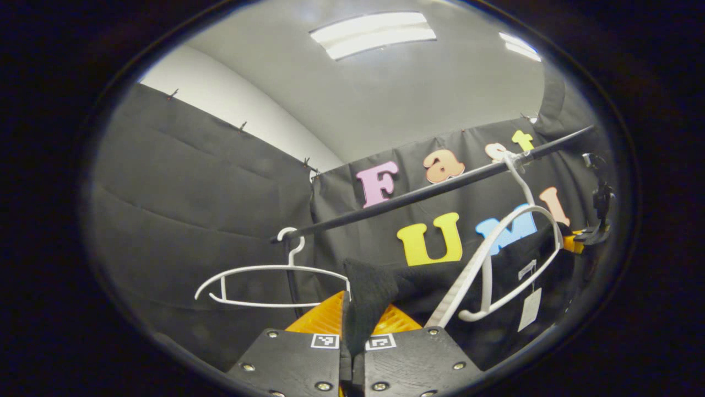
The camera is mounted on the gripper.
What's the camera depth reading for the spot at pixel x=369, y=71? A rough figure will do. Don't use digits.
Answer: One thousand five hundred thirty-one millimetres.
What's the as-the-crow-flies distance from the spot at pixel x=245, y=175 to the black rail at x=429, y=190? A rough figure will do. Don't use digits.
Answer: Nine hundred forty-six millimetres.
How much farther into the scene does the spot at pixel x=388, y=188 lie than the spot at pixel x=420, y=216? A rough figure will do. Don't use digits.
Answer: One hundred seventy millimetres.
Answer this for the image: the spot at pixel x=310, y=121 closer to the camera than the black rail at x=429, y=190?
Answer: No.
